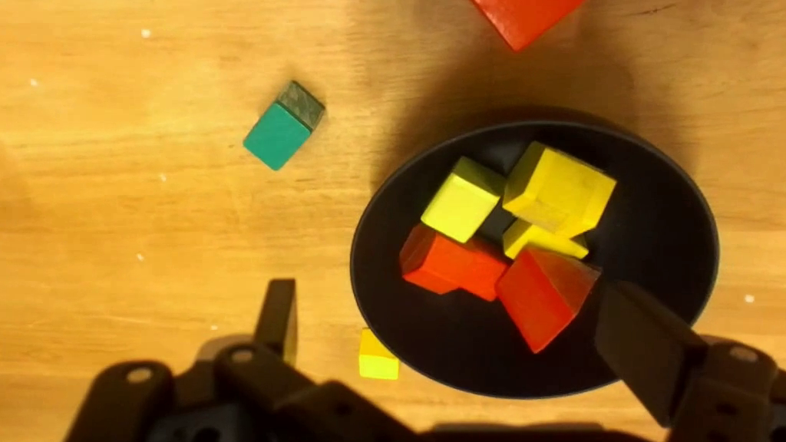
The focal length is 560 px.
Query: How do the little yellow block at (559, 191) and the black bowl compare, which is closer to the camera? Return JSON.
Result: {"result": "little yellow block"}
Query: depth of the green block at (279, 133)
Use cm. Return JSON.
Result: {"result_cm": 28.6}
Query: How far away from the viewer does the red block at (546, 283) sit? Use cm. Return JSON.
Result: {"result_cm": 29.0}
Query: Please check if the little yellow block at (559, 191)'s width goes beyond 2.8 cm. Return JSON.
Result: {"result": true}
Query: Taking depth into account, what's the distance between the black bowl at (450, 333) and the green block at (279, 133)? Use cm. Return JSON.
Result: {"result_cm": 15.7}
